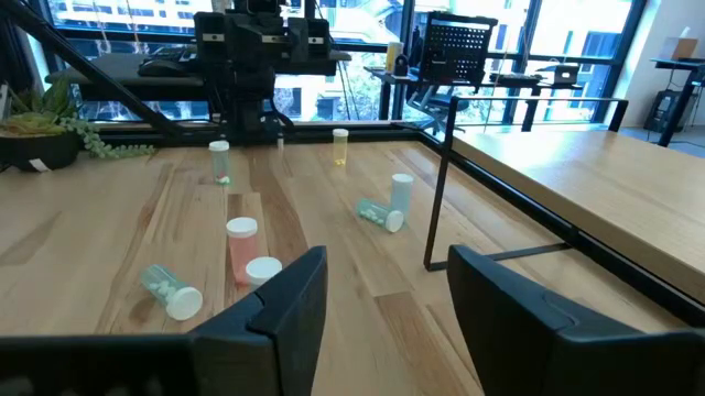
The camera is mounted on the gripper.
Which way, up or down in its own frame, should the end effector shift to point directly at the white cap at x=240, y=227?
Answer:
down
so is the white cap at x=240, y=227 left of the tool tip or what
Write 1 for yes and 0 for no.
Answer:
1
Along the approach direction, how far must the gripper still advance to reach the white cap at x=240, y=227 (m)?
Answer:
approximately 0.188 m
